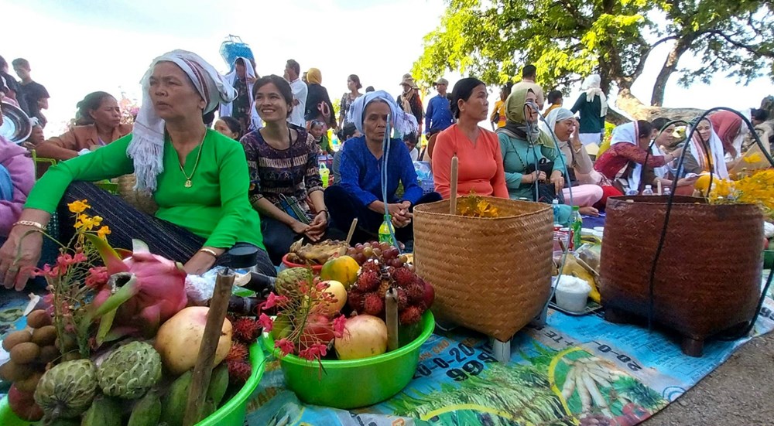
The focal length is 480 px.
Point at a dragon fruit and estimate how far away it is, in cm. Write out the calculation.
Pixel: (136, 292)
Edges: (99, 345), (161, 257)
Size in pixels = sqrt((161 - 99)^2 + (345 - 257)^2) = 108 px
True size: about 15.4 cm
Depth = focal length * true size / size in pixels = 480 * 15.4 / 108 = 68.4 cm
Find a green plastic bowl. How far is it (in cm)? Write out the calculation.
Pixel: (353, 374)
Edges: (288, 386), (418, 362)
Size in pixels = sqrt((418 - 288)^2 + (386 - 362)^2) = 132 px
True size: about 23.9 cm
Depth = focal length * true size / size in pixels = 480 * 23.9 / 132 = 86.9 cm
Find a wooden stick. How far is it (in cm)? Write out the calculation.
Pixel: (392, 318)
Edges: (391, 287), (392, 349)
Size in pixels = sqrt((392 - 391)^2 + (349 - 287)^2) = 62 px
True size: about 11.3 cm
Depth = focal length * true size / size in pixels = 480 * 11.3 / 62 = 87.5 cm
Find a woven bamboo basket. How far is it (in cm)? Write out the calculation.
Pixel: (684, 265)
Edges: (602, 250), (760, 279)
Size in pixels = sqrt((760 - 602)^2 + (279 - 250)^2) = 161 px
True size: about 37.9 cm
Depth = focal length * true size / size in pixels = 480 * 37.9 / 161 = 113.0 cm
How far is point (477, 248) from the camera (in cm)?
100.1
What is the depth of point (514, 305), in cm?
103.9
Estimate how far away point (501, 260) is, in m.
1.00
